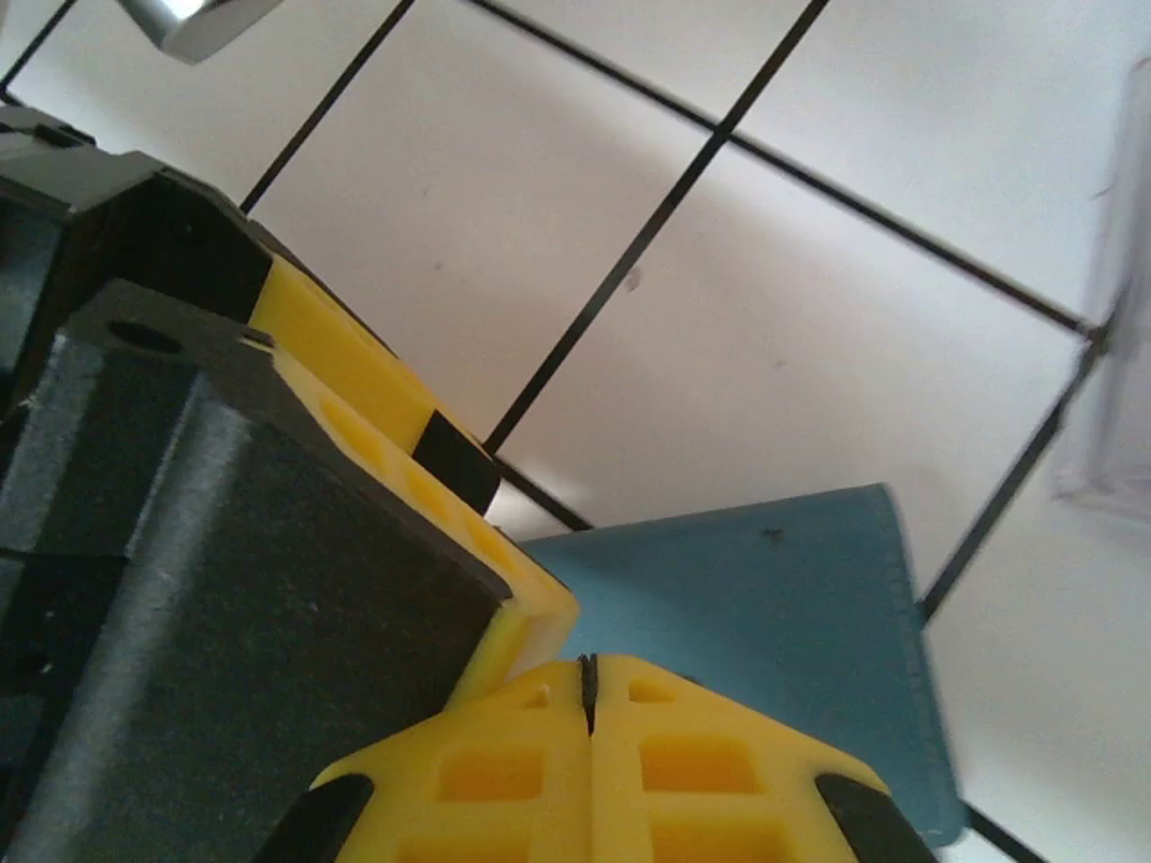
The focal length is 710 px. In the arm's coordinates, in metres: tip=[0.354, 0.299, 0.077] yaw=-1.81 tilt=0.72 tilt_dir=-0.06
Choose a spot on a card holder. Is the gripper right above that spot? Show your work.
Card holder: pixel (756, 612)
Going straight down, the gripper lands at: (634, 664)
Offset right in the image: about 0.026 m
Offset up in the image: about 0.011 m
Image right, in the arm's axes = (cos(yaw), sin(yaw)) = (cos(-1.81), sin(-1.81)) = (-0.237, -0.972)
Image up, in the arm's axes = (-sin(yaw), cos(yaw)) = (0.972, -0.237)
Move = offset right * image right + offset up * image up = 0.026 * (-0.237, -0.972) + 0.011 * (0.972, -0.237) = (0.005, -0.028) m
Target = tip + move = (0.354, 0.299) + (0.005, -0.028) = (0.359, 0.271) m
Distance to move = sqrt(0.005^2 + (-0.028)^2) = 0.028 m
Lined up (within 0.02 m)? 0.028 >= 0.02, so no
